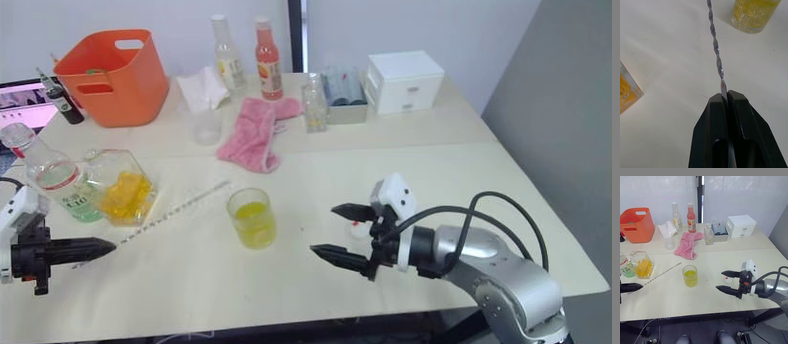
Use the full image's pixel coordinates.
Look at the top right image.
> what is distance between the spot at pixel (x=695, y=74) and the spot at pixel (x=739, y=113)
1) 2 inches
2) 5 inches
2) 5 inches
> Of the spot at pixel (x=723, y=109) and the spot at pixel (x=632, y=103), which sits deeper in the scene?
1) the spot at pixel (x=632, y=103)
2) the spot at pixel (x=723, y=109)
1) the spot at pixel (x=632, y=103)
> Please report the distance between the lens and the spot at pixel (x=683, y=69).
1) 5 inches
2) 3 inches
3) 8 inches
3) 8 inches
